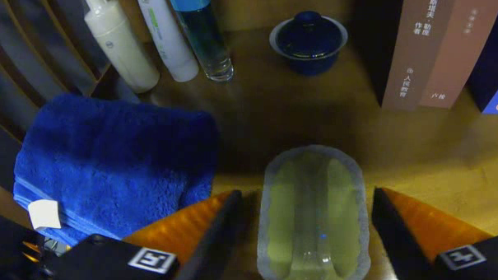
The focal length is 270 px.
depth at the wooden worktop at pixel (460, 161): 17.6 centimeters.
Distance (the wooden worktop at pixel (460, 161), point (480, 237)): 14.0 centimeters.
distance camera to point (443, 202): 16.6 centimeters.
point (480, 237) depth from viewpoint: 7.0 centimeters.
point (168, 132) distance to camera: 19.1 centimeters.
closer: point (286, 147) or point (405, 236): Point (405, 236).
point (279, 97) depth from viewpoint: 26.0 centimeters.
